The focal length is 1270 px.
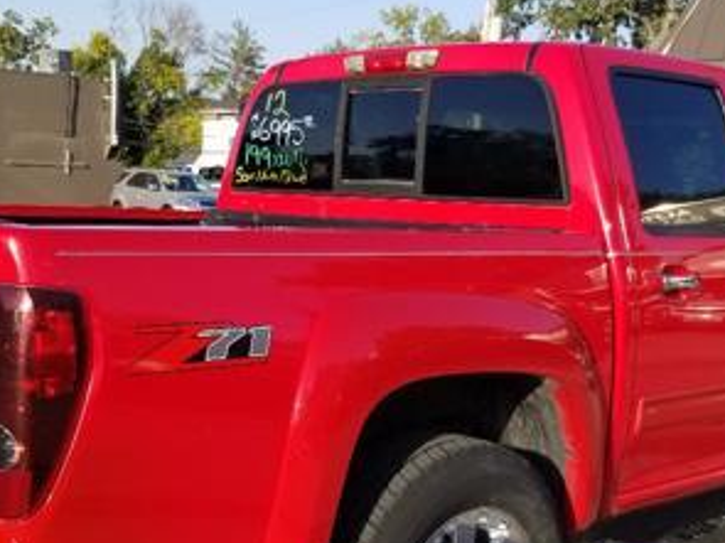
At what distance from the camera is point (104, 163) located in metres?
48.5

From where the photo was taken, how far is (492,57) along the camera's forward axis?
4.13 m

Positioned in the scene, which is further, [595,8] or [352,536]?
[595,8]

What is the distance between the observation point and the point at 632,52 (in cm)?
413

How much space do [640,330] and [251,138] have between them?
6.69ft

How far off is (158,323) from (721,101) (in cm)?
253

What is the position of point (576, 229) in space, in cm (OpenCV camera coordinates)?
(63, -12, 378)

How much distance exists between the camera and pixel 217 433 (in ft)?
8.85

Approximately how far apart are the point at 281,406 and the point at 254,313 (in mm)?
222

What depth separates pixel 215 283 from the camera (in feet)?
8.79

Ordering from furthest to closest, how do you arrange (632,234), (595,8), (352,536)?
(595,8), (632,234), (352,536)

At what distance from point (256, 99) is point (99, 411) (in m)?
2.85

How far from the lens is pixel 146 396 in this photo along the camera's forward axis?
102 inches

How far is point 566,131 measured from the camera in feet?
12.7

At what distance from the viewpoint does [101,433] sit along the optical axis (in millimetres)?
2543

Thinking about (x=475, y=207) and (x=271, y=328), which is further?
(x=475, y=207)

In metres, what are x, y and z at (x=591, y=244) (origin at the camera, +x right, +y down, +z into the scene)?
(0.66, -0.08, 3.67)

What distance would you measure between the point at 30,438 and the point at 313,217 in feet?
7.47

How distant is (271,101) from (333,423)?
2.44 meters

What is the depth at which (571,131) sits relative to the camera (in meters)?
3.86

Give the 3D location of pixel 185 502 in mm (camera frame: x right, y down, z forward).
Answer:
(-378, 493, 2696)

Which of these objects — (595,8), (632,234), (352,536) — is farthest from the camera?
(595,8)

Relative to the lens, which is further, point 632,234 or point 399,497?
point 632,234
